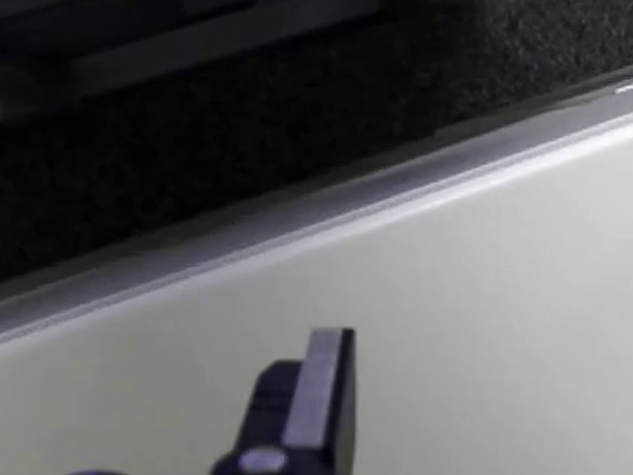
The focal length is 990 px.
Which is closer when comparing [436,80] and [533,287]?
[533,287]

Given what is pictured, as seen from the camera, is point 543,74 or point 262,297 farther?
point 543,74

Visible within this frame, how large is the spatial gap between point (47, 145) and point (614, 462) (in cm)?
95.8

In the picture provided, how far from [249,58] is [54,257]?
318 mm

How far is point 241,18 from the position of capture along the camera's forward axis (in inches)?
44.43

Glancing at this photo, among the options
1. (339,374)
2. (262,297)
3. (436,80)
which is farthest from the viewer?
(436,80)

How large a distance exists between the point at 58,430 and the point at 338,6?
918 mm

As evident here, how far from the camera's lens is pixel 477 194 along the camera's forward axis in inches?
11.17

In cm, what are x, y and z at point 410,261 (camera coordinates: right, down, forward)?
(2.7, 0.7, 28.3)

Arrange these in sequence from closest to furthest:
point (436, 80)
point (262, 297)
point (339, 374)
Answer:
1. point (339, 374)
2. point (262, 297)
3. point (436, 80)

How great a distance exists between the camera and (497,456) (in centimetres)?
28.9

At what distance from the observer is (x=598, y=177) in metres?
0.286

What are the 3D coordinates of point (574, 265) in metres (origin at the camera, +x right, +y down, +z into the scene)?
(0.076, 0.008, 0.287)

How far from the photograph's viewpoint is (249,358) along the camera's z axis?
0.923ft

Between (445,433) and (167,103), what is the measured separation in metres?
0.919

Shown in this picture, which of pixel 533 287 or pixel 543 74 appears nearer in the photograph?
pixel 533 287

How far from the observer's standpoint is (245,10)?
3.703 ft

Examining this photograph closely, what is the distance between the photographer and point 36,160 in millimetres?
1150

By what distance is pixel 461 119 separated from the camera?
118.4cm

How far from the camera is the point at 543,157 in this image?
0.287 metres

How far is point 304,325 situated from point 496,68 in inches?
37.62

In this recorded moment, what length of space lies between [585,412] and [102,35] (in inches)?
36.10

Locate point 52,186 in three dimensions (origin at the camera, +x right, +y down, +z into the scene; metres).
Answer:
(-0.295, -0.057, 1.152)
